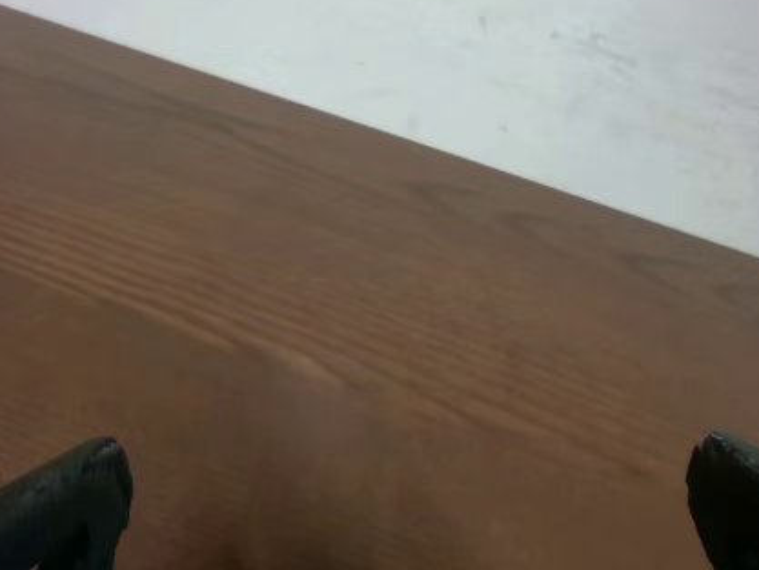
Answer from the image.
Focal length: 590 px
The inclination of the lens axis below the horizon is 37 degrees.
